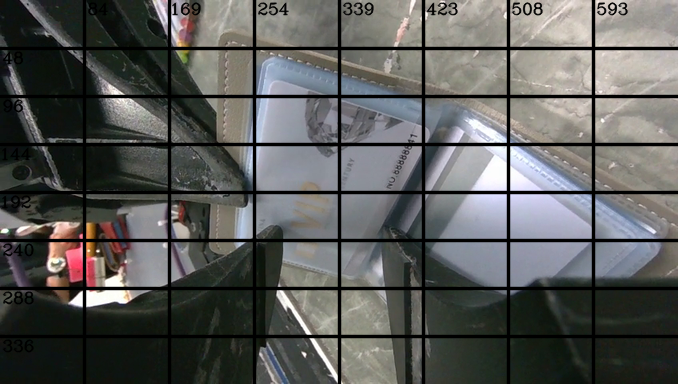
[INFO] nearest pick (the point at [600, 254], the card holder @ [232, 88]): point at [600, 254]
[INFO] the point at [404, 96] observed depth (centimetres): 11
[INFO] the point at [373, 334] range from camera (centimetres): 19
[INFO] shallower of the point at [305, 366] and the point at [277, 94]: point at [277, 94]
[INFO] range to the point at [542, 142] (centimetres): 11
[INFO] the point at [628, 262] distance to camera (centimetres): 9
